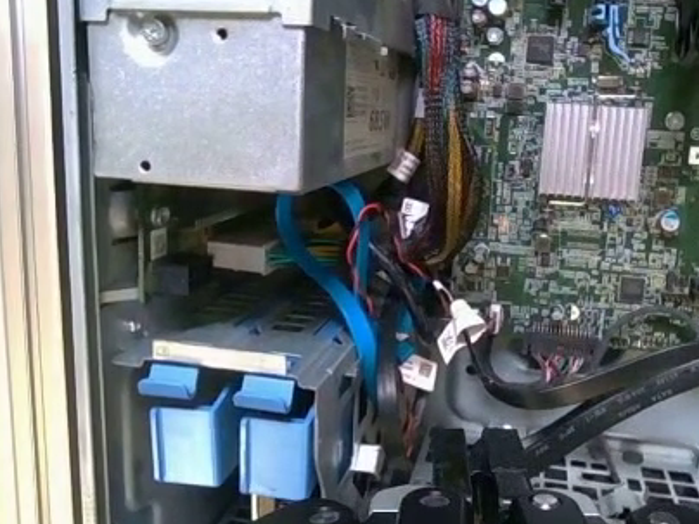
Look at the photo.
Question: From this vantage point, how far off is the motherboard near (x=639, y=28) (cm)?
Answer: Approx. 28 centimetres

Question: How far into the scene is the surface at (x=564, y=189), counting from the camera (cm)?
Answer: Approx. 29 centimetres

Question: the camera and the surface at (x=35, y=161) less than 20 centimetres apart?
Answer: No

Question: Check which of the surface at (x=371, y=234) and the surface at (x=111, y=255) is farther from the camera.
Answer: The surface at (x=371, y=234)

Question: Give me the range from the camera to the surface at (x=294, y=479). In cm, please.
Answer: Approx. 22 centimetres

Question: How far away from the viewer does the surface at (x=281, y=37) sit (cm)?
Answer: Approx. 18 centimetres

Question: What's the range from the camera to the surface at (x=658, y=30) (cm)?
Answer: Approx. 28 centimetres

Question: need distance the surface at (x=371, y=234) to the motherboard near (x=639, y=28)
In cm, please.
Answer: Approx. 15 centimetres

